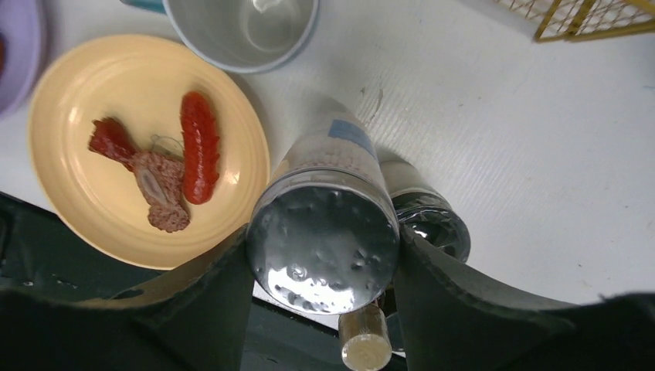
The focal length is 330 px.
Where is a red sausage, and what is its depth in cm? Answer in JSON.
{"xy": [196, 117], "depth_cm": 26.3}
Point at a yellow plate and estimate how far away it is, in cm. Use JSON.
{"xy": [123, 77], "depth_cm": 27.1}
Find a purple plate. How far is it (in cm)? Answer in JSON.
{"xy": [23, 23], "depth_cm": 26.0}
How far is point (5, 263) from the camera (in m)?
0.335
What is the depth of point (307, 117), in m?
0.291
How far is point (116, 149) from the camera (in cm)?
27.5
